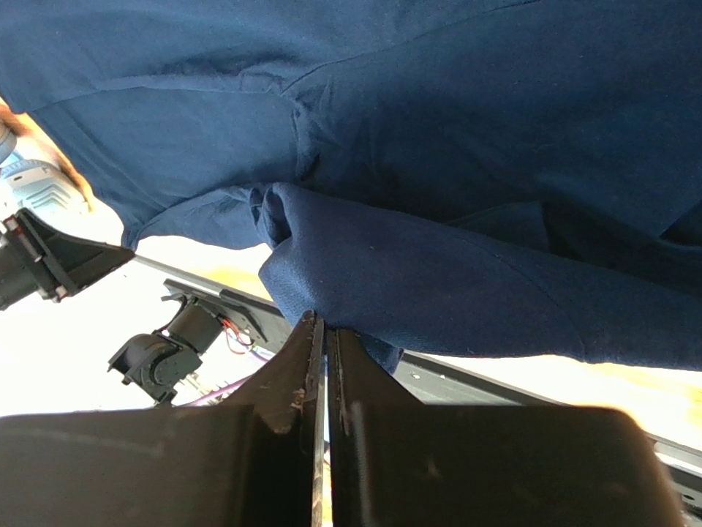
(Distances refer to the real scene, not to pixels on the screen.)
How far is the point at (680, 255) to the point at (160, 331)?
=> approximately 62.5cm
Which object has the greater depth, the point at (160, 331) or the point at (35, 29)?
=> the point at (160, 331)
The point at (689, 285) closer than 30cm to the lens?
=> yes
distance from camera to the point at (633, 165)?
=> approximately 16.6cm
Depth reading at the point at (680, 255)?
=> approximately 18.5cm
